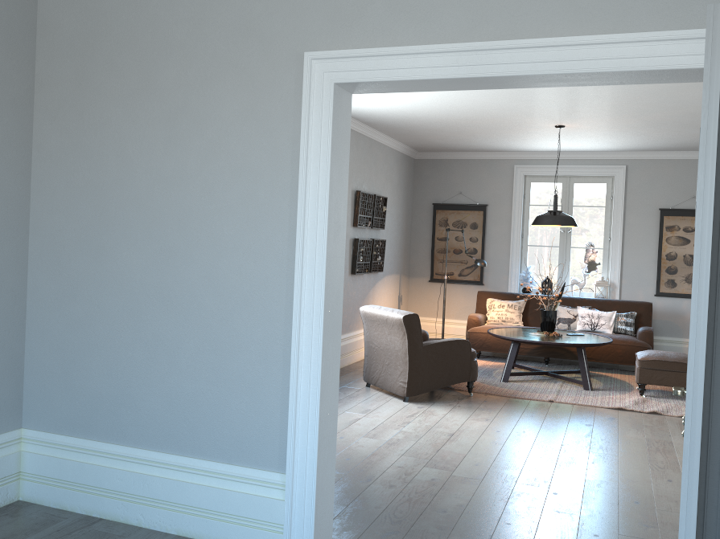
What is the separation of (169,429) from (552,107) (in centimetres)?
484

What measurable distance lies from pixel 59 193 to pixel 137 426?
4.05 feet

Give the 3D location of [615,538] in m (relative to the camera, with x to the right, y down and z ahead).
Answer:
(1.25, 1.32, 3.54)

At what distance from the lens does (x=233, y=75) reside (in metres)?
3.21

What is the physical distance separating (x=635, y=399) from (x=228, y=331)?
483 centimetres

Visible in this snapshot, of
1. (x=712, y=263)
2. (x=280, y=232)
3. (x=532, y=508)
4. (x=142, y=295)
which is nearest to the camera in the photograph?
(x=712, y=263)

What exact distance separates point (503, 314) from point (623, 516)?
5353 mm

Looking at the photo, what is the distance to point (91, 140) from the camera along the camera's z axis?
137 inches

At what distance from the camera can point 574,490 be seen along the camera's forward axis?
13.8 feet

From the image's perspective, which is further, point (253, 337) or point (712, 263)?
point (253, 337)

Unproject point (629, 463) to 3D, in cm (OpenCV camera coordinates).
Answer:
(180, 129, 483)

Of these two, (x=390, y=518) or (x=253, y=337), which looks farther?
(x=390, y=518)

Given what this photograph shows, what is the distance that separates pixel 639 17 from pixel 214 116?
1.82m

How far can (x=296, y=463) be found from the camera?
10.2ft

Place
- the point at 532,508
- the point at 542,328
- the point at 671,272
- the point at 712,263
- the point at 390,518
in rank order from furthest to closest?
the point at 671,272 > the point at 542,328 > the point at 532,508 > the point at 390,518 > the point at 712,263

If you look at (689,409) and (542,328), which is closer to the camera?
(689,409)

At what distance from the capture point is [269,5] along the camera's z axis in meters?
3.15

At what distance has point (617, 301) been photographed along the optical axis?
8938mm

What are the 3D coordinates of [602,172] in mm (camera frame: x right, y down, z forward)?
(3216, -1291, 9496)

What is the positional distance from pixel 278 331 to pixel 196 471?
774 mm

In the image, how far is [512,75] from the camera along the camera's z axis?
2.78m

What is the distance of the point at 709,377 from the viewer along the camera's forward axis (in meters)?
2.57

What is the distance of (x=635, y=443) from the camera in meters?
5.35
